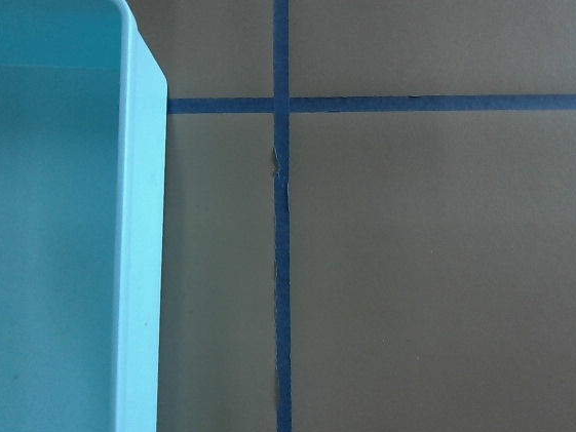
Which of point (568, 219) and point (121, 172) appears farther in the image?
point (568, 219)

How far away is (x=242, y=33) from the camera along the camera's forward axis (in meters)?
0.32

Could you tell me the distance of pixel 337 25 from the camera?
321 mm

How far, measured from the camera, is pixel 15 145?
32.1 centimetres

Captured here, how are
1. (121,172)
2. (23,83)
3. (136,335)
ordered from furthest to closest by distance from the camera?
(23,83) > (136,335) > (121,172)

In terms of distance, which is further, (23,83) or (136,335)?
(23,83)

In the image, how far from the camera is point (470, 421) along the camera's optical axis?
32.8cm

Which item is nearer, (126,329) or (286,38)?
(126,329)

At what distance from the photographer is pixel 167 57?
1.055 feet

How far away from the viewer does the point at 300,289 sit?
0.33 meters

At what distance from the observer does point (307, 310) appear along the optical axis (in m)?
0.33

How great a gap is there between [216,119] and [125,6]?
0.11 metres

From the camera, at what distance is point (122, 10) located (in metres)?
0.22

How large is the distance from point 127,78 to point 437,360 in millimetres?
264

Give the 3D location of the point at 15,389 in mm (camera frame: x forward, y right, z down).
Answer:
(324, -185, 118)

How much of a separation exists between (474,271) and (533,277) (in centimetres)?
4.1

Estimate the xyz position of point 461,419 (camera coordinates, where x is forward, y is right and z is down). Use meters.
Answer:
(0.327, 0.120, 0.140)

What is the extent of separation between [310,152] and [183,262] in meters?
0.12

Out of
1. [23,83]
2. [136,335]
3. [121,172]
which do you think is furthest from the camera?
[23,83]

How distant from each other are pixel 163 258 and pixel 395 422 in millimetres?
195

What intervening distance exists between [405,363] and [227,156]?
187mm

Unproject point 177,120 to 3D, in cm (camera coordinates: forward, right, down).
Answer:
(32.3, -7.5, -6.5)

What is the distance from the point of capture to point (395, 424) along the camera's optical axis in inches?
12.90
